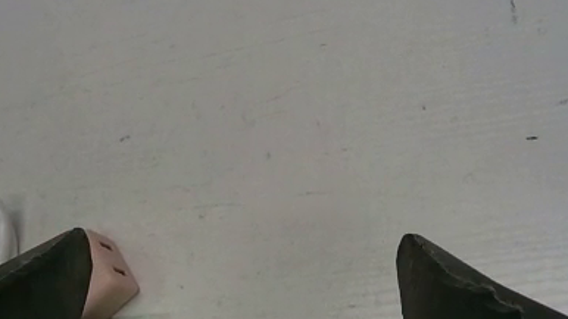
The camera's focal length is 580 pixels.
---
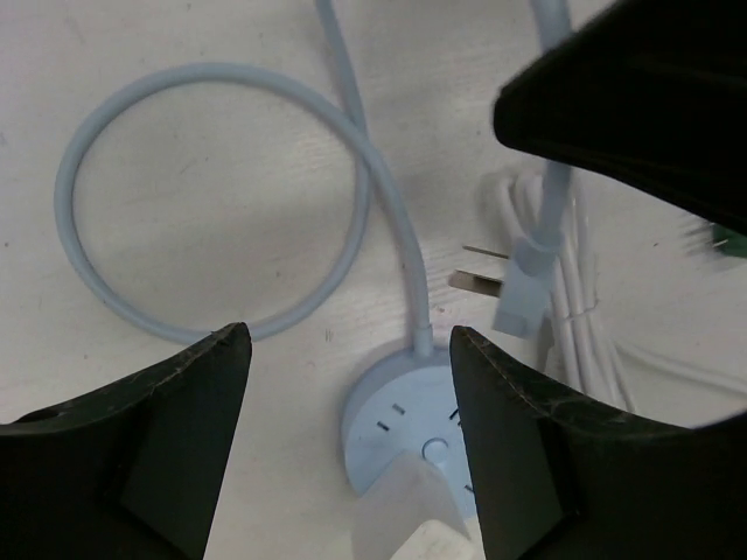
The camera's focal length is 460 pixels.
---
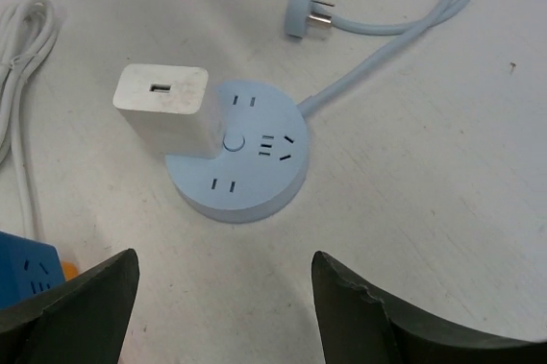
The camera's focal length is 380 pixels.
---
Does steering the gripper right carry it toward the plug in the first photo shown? no
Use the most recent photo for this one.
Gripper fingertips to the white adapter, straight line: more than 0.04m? yes
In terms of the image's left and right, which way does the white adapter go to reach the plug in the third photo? right
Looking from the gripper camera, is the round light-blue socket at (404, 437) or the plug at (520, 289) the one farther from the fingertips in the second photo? the round light-blue socket
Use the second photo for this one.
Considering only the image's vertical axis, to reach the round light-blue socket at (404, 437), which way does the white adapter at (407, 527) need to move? up
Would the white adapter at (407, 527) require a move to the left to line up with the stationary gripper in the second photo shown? yes
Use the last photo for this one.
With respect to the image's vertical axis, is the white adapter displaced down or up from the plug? down
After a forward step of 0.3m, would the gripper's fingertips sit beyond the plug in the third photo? yes
